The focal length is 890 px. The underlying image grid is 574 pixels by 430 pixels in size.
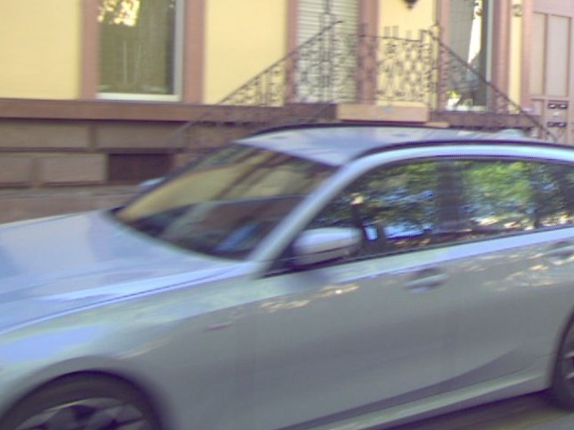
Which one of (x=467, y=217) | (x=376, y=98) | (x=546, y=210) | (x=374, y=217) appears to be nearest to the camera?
(x=467, y=217)

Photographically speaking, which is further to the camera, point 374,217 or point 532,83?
point 532,83

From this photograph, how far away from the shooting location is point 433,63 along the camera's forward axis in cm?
1073

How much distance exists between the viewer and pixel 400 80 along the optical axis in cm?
1192

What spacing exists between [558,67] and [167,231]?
1117 centimetres

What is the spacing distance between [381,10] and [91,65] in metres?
3.87

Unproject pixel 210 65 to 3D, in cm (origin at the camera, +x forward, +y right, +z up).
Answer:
(1055, -87, 169)

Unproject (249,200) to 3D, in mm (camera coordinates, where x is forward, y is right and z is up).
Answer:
(5297, -204, 84)

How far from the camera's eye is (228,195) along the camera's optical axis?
5.26 m

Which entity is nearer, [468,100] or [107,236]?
[107,236]

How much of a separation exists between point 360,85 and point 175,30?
8.29ft

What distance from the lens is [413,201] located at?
15.5 ft

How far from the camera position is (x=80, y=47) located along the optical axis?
9792 millimetres

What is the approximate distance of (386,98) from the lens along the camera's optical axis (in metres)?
10.1

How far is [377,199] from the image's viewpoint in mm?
5204

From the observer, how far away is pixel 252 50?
35.5 ft

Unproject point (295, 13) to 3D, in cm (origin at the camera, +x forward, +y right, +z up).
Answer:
(1101, 12, 241)

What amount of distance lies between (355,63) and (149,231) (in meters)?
8.07

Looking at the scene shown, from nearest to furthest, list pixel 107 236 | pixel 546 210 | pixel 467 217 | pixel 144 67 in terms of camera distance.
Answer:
pixel 107 236
pixel 467 217
pixel 546 210
pixel 144 67

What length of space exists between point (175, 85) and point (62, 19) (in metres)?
1.51

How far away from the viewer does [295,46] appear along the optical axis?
1107 cm

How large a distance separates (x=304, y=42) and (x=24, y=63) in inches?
136

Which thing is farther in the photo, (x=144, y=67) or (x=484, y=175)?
(x=144, y=67)
